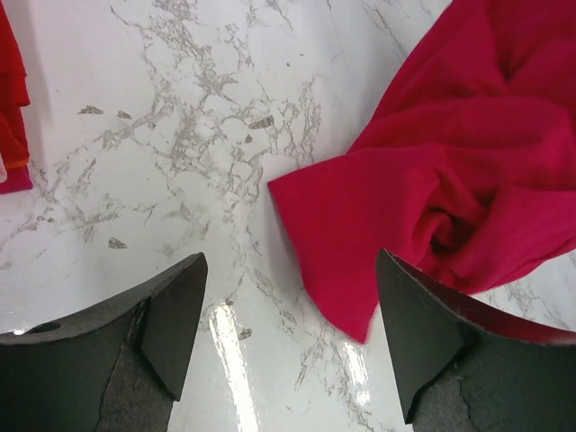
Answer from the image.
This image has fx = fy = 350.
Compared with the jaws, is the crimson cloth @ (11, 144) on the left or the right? Relative to the end effector, the crimson cloth @ (11, 144) falls on the left.
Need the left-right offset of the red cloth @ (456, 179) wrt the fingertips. Laterally, the red cloth @ (456, 179) lies away from the gripper tips by 11.2 cm right.
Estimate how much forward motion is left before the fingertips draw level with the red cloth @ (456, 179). Depth-wise, along the approach, the red cloth @ (456, 179) lies in front of the fingers by 8.8 cm.
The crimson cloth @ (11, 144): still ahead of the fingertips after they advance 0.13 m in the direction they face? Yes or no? no
